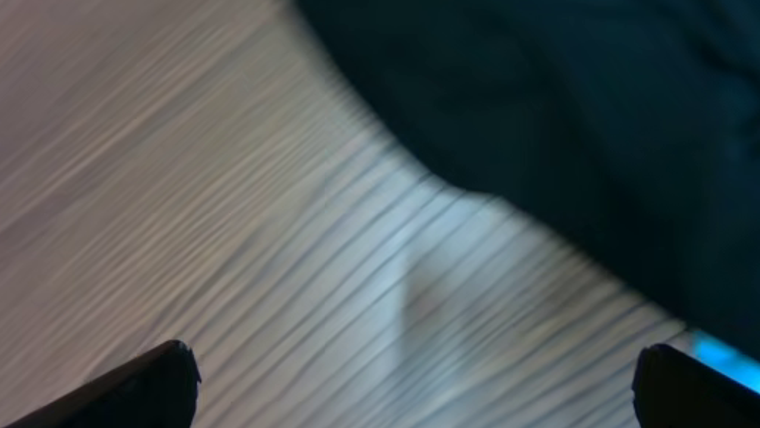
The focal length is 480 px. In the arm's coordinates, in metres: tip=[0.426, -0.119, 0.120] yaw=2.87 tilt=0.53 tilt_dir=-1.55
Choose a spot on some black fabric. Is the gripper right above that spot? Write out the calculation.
Black fabric: pixel (629, 77)
Going straight down, the gripper lands at: (461, 289)
Error right in the picture ~ 0.072 m
Error up in the picture ~ 0.092 m
Picture right, in the arm's axes = (cos(yaw), sin(yaw)) = (cos(2.87), sin(2.87)) = (-0.963, 0.268)
Picture up, in the arm's axes = (-sin(yaw), cos(yaw)) = (-0.268, -0.963)
Move = error right * picture right + error up * picture up = 0.072 * (-0.963, 0.268) + 0.092 * (-0.268, -0.963) = (-0.094, -0.069) m
Goal = tip + move = (0.426, -0.119) + (-0.094, -0.069) = (0.332, -0.188) m
Length of the move = sqrt((-0.094)**2 + (-0.069)**2) = 0.117 m
Lined up (within 0.02 m)? 0.117 >= 0.02, so no
